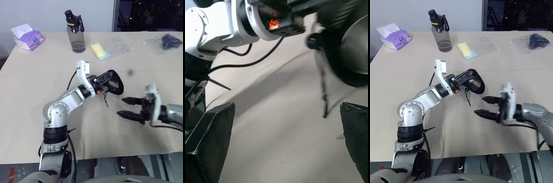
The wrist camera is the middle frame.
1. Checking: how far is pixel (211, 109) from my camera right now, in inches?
3.1 in
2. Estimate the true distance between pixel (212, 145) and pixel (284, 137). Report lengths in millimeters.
131 mm
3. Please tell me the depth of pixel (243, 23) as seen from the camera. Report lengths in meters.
0.177 m
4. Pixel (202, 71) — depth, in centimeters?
24.2 cm
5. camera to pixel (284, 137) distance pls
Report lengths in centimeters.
18.6 cm
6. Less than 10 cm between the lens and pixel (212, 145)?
yes
